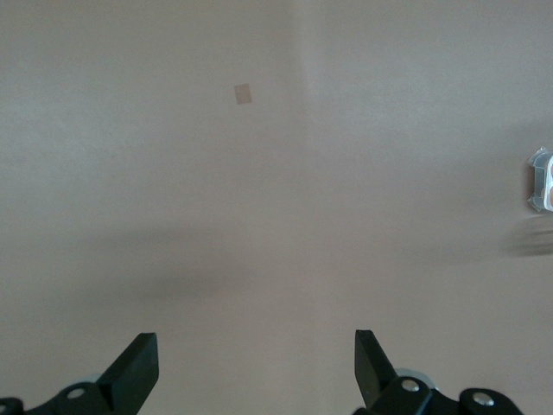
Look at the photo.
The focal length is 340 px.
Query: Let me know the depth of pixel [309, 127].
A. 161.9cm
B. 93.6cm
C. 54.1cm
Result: C.
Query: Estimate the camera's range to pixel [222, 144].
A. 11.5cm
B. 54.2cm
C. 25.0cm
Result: B.
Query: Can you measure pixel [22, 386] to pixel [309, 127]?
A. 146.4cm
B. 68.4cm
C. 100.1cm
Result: B.
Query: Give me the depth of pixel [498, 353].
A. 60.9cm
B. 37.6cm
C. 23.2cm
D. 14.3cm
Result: A.
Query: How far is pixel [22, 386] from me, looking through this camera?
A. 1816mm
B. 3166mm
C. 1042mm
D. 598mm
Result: D.
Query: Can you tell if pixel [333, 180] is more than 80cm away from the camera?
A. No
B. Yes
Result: A.
